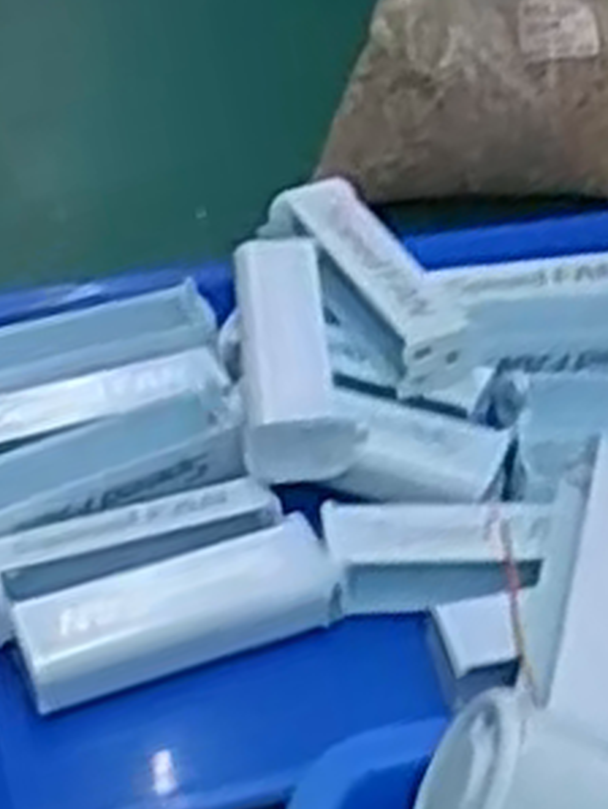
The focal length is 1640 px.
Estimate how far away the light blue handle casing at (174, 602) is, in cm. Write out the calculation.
Edge pixels: (22, 665), (328, 563)
Physical size: about 10.4 cm
Size in pixels = sqrt((328 - 22)^2 + (665 - 563)^2) = 323 px
Depth = focal length * physical size / size in pixels = 1640 * 10.4 / 323 = 52.8 cm
